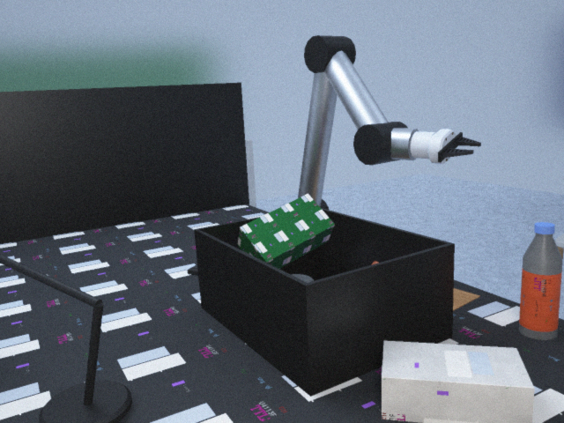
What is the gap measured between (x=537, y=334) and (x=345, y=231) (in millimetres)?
408

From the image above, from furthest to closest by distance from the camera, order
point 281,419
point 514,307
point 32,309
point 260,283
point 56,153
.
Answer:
point 56,153, point 32,309, point 514,307, point 260,283, point 281,419

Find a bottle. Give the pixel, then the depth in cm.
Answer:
(541,285), 84.6 cm

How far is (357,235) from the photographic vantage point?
105.8cm

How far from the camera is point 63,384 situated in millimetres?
806

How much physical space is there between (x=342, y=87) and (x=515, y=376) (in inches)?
27.30

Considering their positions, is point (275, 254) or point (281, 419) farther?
point (275, 254)

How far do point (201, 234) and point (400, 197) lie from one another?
4.841 metres

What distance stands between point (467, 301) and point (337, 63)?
0.583 m

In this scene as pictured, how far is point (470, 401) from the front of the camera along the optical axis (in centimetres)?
64.6

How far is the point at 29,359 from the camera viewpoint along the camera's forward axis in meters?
0.890

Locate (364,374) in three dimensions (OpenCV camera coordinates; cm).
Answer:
(12.7, 25.1, 79.0)

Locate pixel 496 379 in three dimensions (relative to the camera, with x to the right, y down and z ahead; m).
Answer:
(0.270, 0.212, 0.646)

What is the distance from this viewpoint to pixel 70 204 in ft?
5.715

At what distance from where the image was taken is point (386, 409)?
2.213 ft

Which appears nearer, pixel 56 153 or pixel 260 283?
pixel 260 283

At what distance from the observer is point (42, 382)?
2.671 ft

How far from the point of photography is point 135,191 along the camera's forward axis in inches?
72.57
